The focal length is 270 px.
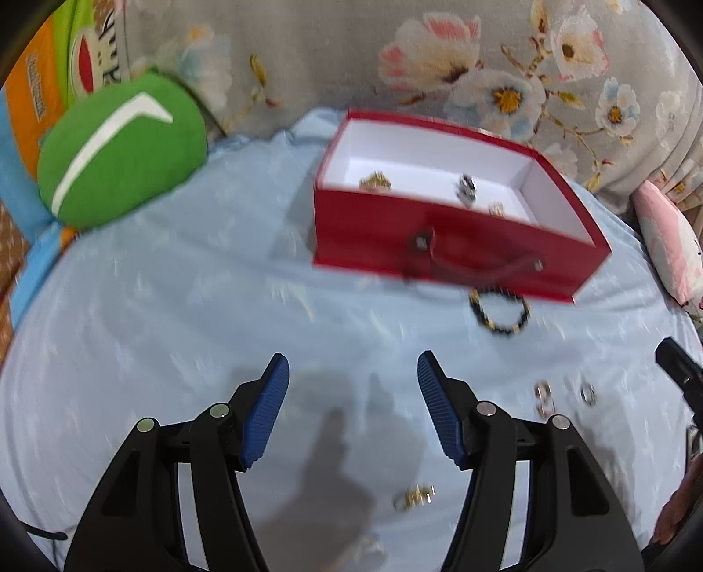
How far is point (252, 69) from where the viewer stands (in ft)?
1.138

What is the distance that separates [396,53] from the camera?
0.334m

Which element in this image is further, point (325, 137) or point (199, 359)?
point (325, 137)

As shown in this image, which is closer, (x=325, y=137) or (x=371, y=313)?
(x=371, y=313)

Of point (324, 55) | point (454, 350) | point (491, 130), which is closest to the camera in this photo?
point (454, 350)

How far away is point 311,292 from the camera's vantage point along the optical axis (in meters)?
0.231

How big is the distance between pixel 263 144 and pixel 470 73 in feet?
1.329

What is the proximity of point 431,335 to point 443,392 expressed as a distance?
14.1 cm

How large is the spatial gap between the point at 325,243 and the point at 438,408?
19.1cm

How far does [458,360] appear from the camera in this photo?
0.673 feet

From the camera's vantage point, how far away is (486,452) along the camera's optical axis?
54 mm

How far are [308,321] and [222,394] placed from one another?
9.2 cm

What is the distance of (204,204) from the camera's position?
12.99 inches

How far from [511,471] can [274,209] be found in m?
0.343

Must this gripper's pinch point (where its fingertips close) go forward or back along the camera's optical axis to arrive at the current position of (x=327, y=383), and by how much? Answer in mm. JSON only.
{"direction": "forward", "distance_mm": 56}

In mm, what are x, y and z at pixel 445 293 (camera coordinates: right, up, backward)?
(89, -8, -247)

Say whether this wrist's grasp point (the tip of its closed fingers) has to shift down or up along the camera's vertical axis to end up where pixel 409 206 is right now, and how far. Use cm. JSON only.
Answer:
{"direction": "up", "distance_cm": 9.7}

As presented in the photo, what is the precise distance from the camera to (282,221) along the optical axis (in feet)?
1.026

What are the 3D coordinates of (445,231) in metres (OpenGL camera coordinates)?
(0.080, 0.046, -0.218)

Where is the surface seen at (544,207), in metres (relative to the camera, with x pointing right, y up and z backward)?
(0.301, 0.123, -0.331)

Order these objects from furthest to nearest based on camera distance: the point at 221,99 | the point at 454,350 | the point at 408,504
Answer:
the point at 221,99 > the point at 454,350 > the point at 408,504

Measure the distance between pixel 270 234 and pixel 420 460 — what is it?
26.8 cm

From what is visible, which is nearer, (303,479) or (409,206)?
(303,479)

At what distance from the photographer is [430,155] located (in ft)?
1.279

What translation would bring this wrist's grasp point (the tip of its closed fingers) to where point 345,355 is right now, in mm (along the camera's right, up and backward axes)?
(-4, -19, -73)

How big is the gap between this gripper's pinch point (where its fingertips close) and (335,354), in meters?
0.075

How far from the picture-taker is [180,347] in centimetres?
19.2
